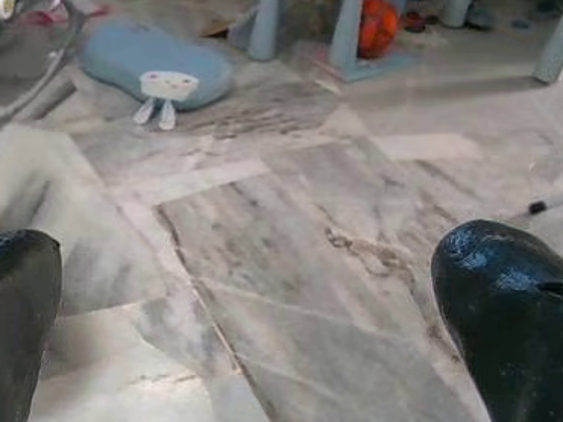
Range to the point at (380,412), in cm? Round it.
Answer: Roughly 103 cm from the viewpoint.
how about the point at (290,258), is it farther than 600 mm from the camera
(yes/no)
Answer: yes
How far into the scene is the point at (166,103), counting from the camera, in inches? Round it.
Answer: Close to 63 in.
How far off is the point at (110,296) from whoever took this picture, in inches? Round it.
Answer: Roughly 44 in.
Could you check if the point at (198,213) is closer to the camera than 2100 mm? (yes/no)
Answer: yes
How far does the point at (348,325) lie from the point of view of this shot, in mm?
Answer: The depth is 1156 mm.
